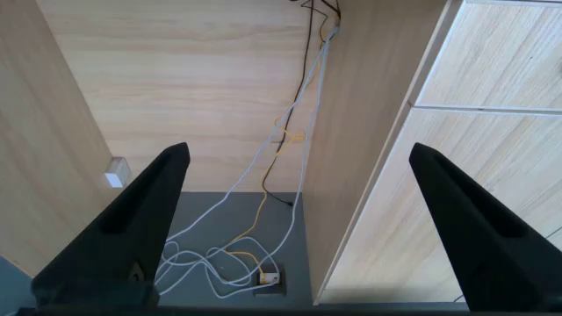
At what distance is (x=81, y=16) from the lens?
748mm

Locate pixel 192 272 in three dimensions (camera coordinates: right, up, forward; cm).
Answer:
(-31.3, -36.7, 104.0)

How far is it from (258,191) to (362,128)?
2.503 feet

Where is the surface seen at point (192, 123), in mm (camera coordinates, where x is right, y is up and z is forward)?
(-300, 150, 994)

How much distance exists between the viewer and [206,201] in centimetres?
121.3

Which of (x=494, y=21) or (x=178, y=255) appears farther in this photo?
(x=178, y=255)

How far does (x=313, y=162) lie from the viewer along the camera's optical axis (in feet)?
3.360

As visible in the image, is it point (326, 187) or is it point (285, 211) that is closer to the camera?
point (326, 187)

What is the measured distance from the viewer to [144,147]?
106.9 cm

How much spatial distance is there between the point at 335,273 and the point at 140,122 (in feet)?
2.560

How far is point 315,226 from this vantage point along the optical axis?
95.2cm

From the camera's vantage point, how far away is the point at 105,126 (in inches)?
39.34

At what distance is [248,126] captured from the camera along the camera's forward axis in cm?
100.5

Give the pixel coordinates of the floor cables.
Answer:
(237, 254)

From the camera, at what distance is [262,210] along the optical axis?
119.3cm

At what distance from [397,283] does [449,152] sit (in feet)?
1.623

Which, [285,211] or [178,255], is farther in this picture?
[285,211]

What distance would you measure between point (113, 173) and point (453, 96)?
1.050 meters
